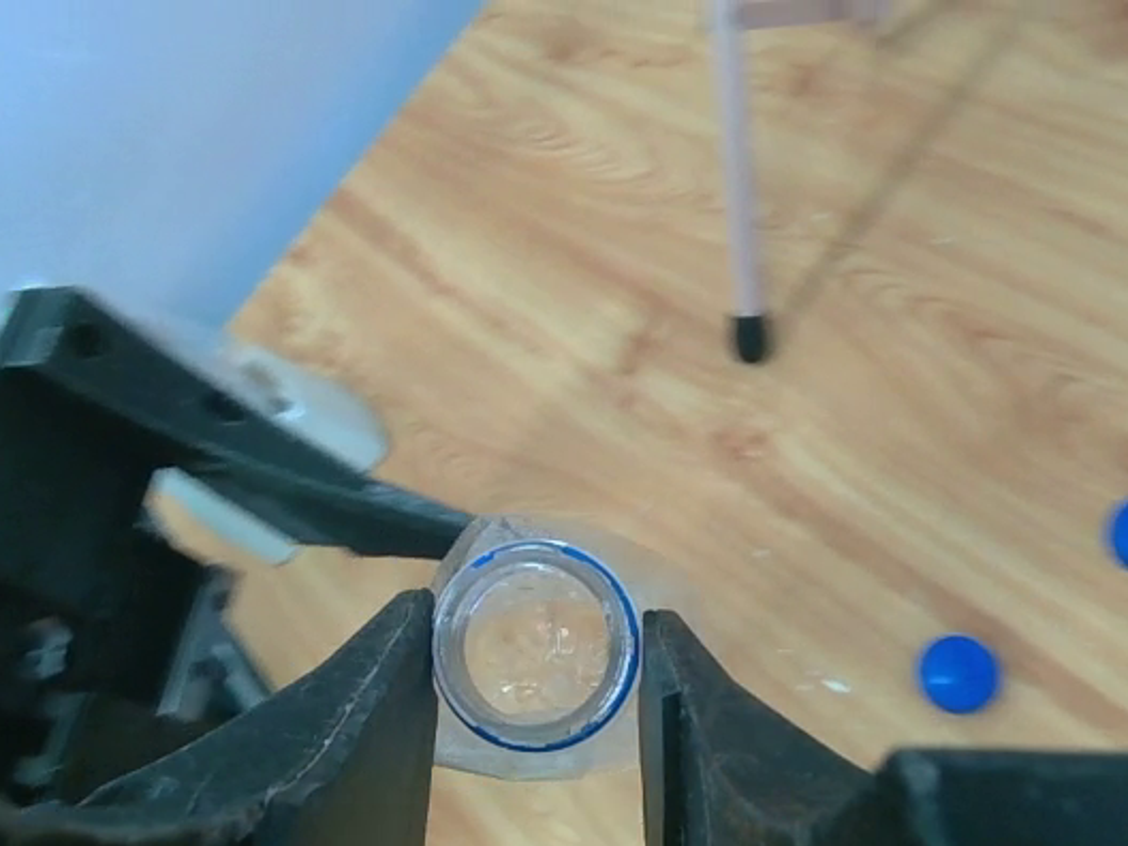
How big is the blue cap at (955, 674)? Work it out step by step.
True size ~ 2.9 cm
Endpoints: (919, 674), (998, 674)
Size in the image = 998 - 919 = 79 px
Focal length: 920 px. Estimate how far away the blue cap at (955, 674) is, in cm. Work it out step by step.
Distance from the camera = focal length * true size / size in the image = 920 * 2.9 / 79 = 33.8 cm
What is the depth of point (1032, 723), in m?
0.35
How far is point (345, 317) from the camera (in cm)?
62.7
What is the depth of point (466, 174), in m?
0.62
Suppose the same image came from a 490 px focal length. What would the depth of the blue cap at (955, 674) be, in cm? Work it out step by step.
Distance from the camera = focal length * true size / size in the image = 490 * 2.9 / 79 = 18.0 cm
